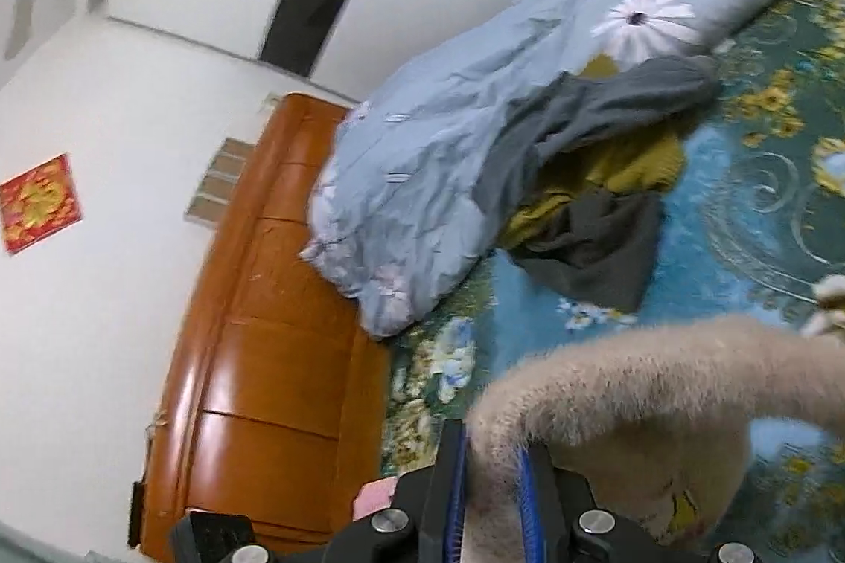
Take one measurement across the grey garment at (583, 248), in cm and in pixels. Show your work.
Actual size ≈ 17.1 cm
Edges: (572, 298), (598, 189)
Size in pixels = √((598 − 572)² + (298 − 189)²) = 112 px
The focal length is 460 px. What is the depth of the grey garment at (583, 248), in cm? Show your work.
Depth = focal length × actual size ÷ size in pixels = 460 × 17.1 ÷ 112 = 70.2 cm
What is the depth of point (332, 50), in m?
1.78
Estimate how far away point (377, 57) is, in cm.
182.7
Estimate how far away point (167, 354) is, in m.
1.12
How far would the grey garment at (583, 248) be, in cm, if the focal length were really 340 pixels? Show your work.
Depth = focal length × actual size ÷ size in pixels = 340 × 17.1 ÷ 112 = 51.9 cm
